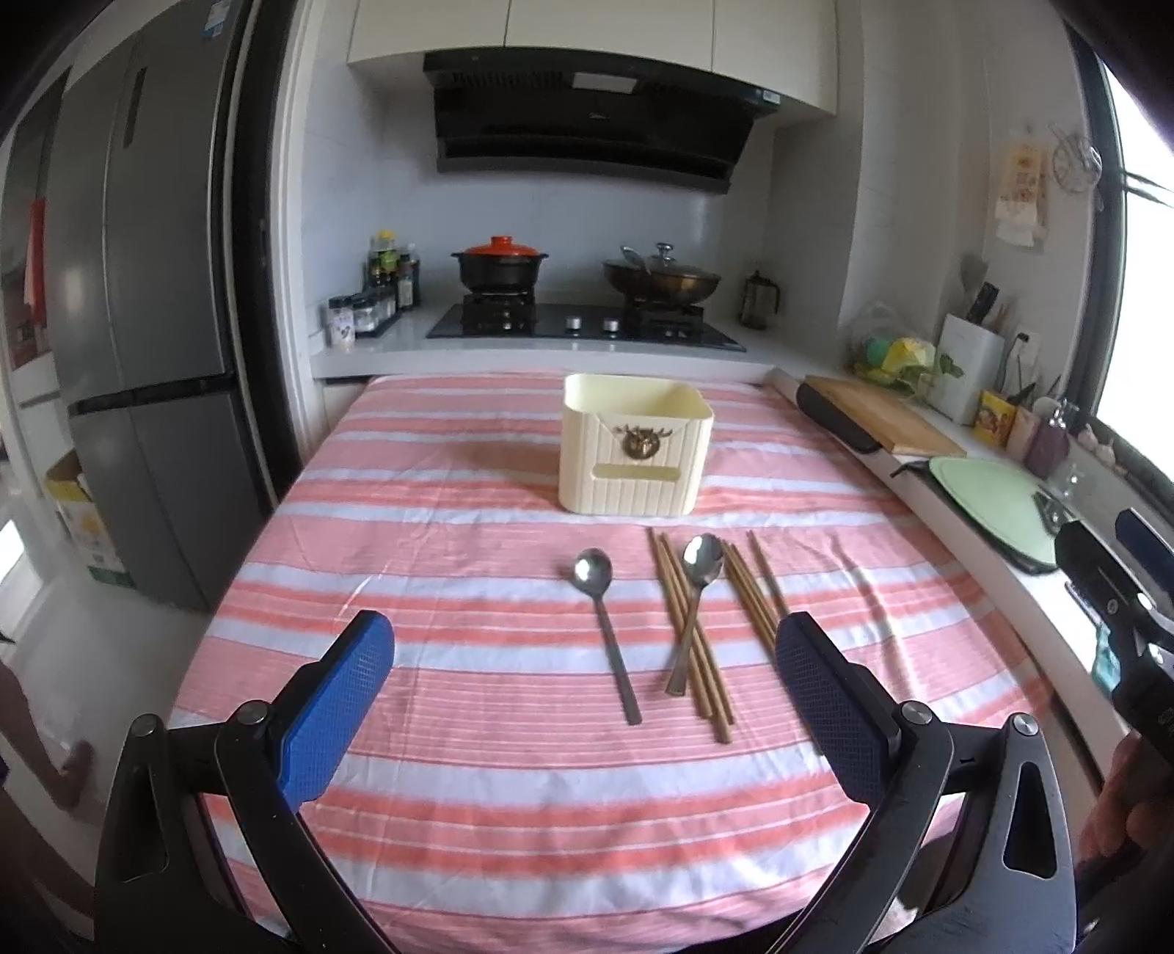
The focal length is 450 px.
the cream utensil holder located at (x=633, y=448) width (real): 6 inches.
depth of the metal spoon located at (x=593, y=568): 16 inches.
